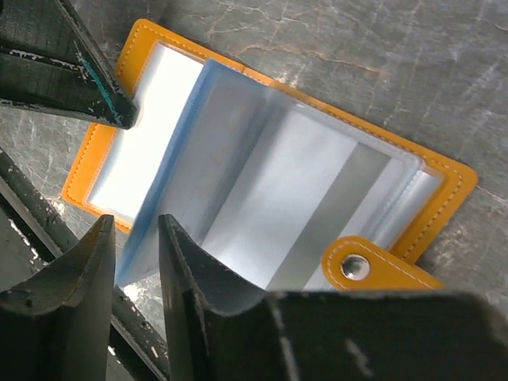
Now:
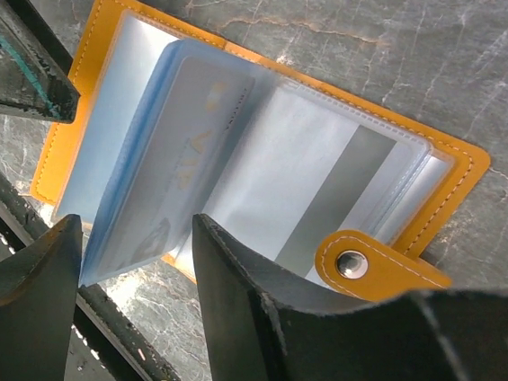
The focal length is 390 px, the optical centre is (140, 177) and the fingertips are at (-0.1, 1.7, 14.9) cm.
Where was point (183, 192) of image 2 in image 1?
[204, 200]
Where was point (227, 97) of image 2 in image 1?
[245, 116]
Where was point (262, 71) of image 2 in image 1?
[273, 93]
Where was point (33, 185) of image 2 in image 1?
[65, 189]
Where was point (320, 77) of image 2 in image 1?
[328, 101]
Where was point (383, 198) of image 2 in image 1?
[379, 208]
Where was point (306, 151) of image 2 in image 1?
[310, 165]
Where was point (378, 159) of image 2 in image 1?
[375, 173]
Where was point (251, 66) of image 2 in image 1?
[264, 89]
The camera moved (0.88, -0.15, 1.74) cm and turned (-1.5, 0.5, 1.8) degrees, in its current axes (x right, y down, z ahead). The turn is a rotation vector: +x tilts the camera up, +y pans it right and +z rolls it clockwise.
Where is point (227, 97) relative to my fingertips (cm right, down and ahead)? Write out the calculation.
Match in image 1: (245, 116)
Lens distortion: small, but the shift is too small to rely on once the turn is undone
Depth ~ 14.2 cm
Right of the camera = (x - centre x) * depth / focal length = (227 - 140) * 14.2 / 390 = 3.2 cm
Down from the camera = (y - centre y) * depth / focal length = (97 - 177) * 14.2 / 390 = -2.9 cm
From the fingertips = (right, down, depth) - fingertips = (3.2, -2.9, 14.2) - (-0.1, 1.7, 14.9) = (3.3, -4.6, -0.7) cm
Between the fingers? no
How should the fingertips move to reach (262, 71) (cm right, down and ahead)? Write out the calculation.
Match in image 1: (273, 93)
Lens distortion: small
With the camera's turn undone = (273, 93) rotated by (1.5, -0.5, -1.8) degrees = (267, 78)
Shift in y = 78 - 71 = 7 px, too small to triangulate
Depth ~ 15.5 cm
Right of the camera = (x - centre x) * depth / focal length = (262 - 140) * 15.5 / 390 = 4.8 cm
Down from the camera = (y - centre y) * depth / focal length = (71 - 177) * 15.5 / 390 = -4.2 cm
From the fingertips = (right, down, depth) - fingertips = (4.8, -4.2, 15.5) - (-0.1, 1.7, 14.9) = (4.9, -5.9, 0.6) cm
Between the fingers? no
